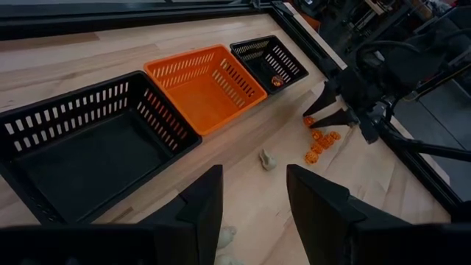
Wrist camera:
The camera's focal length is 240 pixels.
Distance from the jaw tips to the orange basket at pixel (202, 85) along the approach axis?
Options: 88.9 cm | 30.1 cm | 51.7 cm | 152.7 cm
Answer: 30.1 cm
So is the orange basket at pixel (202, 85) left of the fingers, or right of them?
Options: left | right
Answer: left
